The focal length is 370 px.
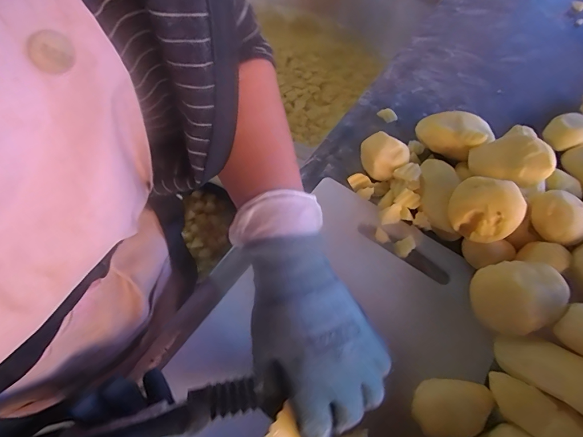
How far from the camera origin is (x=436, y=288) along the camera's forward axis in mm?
400

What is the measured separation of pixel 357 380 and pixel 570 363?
208mm

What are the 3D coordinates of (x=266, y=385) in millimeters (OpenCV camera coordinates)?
(-17, 115, 255)

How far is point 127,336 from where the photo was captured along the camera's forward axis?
1.143 ft

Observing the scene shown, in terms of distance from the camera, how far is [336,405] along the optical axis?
227 millimetres

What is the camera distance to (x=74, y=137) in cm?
16.2

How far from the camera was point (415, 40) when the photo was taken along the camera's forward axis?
0.627 m

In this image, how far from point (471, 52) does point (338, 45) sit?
32.28 inches

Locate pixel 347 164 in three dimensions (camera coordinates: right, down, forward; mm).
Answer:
(73, -71, 486)

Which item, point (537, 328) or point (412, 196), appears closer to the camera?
point (537, 328)

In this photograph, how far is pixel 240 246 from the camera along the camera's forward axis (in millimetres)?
275

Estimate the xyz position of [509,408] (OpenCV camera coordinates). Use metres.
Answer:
(0.185, 0.161, 0.312)

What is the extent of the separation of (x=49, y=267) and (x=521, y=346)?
37.8 cm

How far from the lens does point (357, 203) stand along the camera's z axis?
0.452m

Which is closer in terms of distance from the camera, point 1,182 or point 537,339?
point 1,182

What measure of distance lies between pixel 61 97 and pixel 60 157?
0.025 m

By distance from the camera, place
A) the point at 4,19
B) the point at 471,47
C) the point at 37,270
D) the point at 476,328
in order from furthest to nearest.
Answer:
the point at 471,47
the point at 476,328
the point at 37,270
the point at 4,19

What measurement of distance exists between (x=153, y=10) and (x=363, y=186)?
332mm

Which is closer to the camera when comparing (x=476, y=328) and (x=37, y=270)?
(x=37, y=270)

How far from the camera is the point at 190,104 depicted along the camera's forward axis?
19.2 cm

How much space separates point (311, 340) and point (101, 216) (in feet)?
0.453

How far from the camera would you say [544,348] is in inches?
12.92

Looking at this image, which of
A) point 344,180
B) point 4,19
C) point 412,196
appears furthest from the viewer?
point 344,180
